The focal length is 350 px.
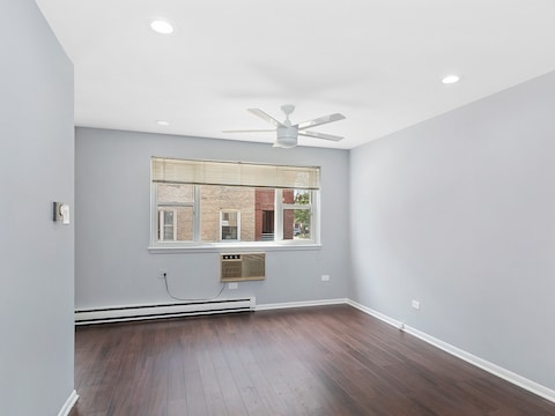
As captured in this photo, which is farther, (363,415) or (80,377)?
(80,377)

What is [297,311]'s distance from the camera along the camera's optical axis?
521cm

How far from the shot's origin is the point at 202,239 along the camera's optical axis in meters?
5.26

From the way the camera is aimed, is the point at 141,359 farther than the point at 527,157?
Yes

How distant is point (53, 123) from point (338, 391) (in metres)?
2.87

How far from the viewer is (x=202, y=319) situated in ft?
15.9

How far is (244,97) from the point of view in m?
3.43

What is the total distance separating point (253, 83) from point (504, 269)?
2816mm

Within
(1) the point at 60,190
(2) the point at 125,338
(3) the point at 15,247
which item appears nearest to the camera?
(3) the point at 15,247

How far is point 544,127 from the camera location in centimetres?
273

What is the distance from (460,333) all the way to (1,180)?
391 centimetres

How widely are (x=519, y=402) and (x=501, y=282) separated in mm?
972

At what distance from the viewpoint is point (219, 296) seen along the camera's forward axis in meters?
5.15

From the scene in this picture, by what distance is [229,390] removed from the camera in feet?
9.41

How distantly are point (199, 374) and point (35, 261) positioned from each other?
177cm

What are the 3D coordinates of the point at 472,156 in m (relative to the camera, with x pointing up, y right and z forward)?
(0.52, 1.98, 3.42)

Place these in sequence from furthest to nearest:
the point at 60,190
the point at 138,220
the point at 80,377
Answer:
1. the point at 138,220
2. the point at 80,377
3. the point at 60,190

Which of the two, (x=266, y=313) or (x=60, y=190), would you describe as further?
(x=266, y=313)

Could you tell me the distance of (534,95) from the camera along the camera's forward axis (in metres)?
2.81

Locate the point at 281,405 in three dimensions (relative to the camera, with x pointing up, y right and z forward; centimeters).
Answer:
(-150, 3, 263)

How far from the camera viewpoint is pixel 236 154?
5.31 m

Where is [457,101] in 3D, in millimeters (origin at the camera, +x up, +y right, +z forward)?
(1081, 1819, 3407)

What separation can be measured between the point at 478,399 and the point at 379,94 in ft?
8.99
